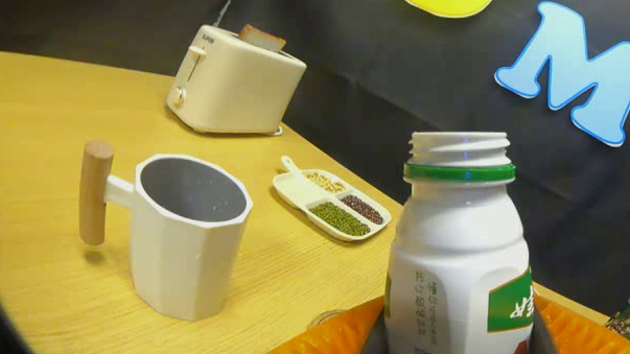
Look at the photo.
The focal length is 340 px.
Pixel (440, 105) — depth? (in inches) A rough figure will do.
29 inches
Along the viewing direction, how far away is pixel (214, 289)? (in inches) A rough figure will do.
9 inches
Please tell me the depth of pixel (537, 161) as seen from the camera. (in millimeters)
636 millimeters
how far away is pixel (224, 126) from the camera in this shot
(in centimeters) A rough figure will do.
62 centimeters
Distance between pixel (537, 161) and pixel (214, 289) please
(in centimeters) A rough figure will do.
70 centimeters
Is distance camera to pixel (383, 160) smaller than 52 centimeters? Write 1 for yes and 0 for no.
0
